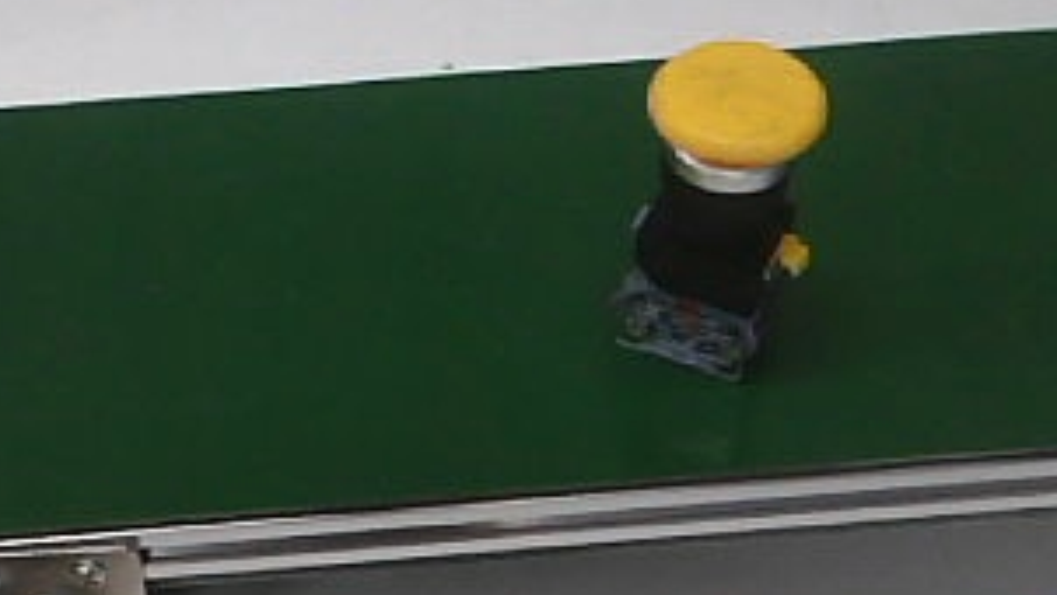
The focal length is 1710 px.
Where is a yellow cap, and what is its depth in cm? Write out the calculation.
Location: (729, 103)
Edge pixels: (649, 103), (824, 103)
Size in pixels = 824 - 649 = 175 px
Actual size ≈ 3.7 cm
Distance = focal length * actual size / size in pixels = 1710 * 3.7 / 175 = 36.2 cm
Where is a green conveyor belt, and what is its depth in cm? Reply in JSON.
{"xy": [295, 302], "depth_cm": 43.4}
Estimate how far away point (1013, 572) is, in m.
0.465
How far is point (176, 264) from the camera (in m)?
0.443
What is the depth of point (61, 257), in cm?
44.4
